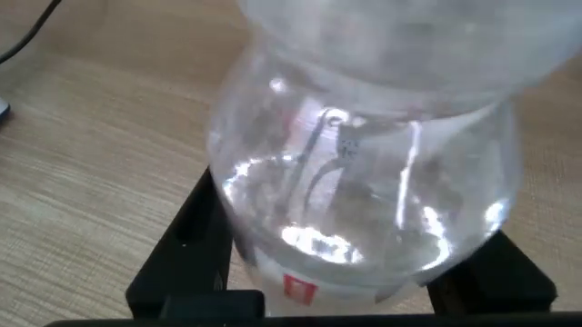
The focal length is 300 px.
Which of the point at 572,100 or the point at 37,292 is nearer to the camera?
the point at 37,292

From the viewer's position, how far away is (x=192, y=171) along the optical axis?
0.711 feet

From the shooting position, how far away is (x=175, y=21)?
29.8 cm

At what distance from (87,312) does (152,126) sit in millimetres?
134

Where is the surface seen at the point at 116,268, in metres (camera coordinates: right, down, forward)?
(-0.108, 0.067, 0.183)

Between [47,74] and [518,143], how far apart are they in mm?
402

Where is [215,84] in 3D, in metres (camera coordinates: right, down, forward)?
(-0.064, -0.068, 0.257)

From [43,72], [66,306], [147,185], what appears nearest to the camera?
[66,306]

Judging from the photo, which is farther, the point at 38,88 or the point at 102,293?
the point at 38,88

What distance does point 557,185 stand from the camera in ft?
0.689

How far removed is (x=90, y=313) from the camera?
17.0cm

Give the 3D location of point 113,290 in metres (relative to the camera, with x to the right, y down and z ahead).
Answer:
(-0.106, 0.078, 0.177)

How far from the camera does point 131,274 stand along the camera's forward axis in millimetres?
181

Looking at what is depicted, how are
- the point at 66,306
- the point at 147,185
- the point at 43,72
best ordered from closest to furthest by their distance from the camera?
the point at 66,306 < the point at 147,185 < the point at 43,72

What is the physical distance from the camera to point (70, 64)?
26.8 centimetres

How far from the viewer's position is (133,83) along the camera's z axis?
10.17 inches

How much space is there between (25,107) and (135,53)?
0.328 ft

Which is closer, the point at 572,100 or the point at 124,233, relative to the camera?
the point at 124,233

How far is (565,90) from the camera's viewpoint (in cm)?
25.2

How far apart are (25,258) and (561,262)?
1.120 ft

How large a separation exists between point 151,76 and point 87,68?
0.200 feet

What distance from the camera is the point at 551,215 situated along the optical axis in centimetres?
19.9

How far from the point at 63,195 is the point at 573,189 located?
1.197ft
